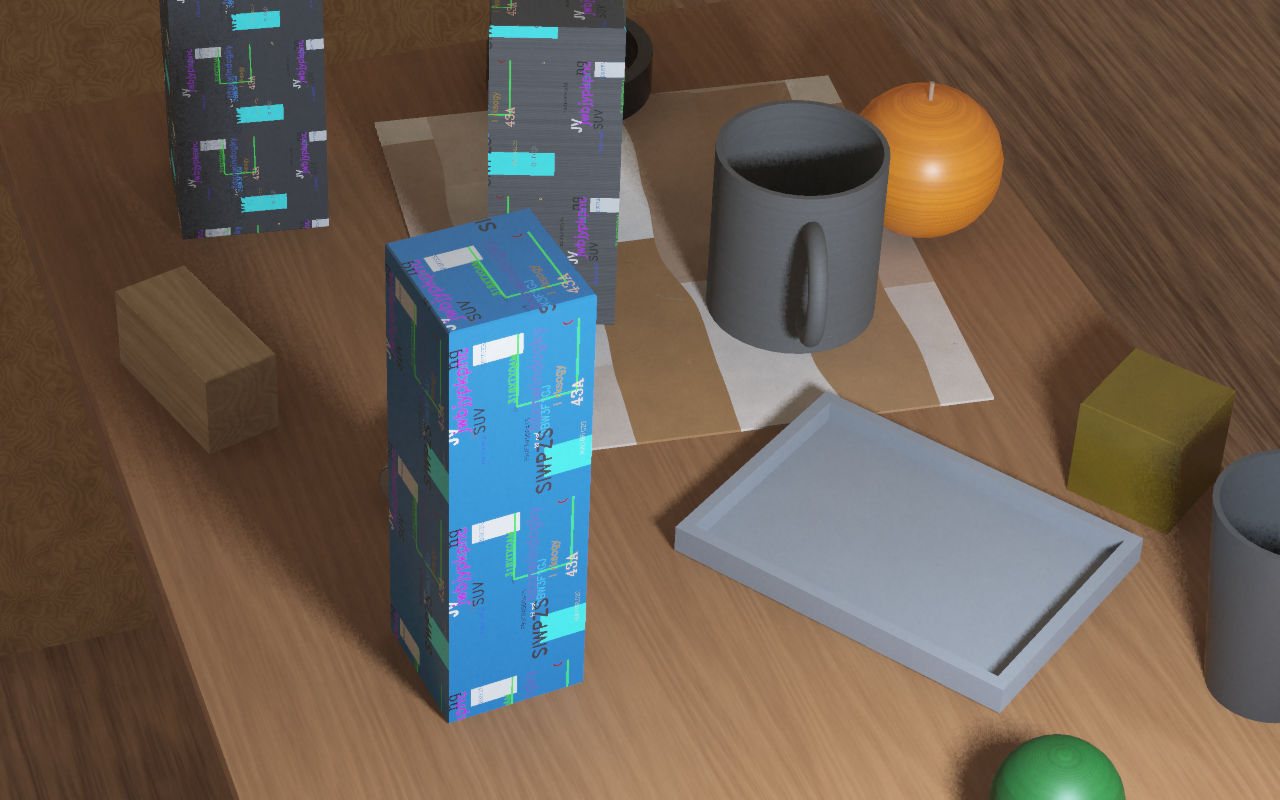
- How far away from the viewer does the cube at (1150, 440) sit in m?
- approximately 1.49 metres
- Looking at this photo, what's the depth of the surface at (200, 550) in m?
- approximately 1.48 metres
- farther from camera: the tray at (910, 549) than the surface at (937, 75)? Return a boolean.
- false
